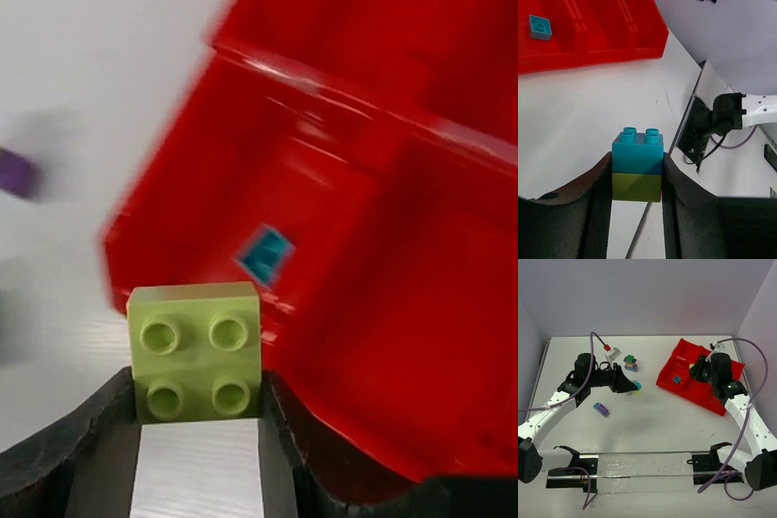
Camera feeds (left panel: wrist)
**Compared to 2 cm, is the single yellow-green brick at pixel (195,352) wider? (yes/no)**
yes

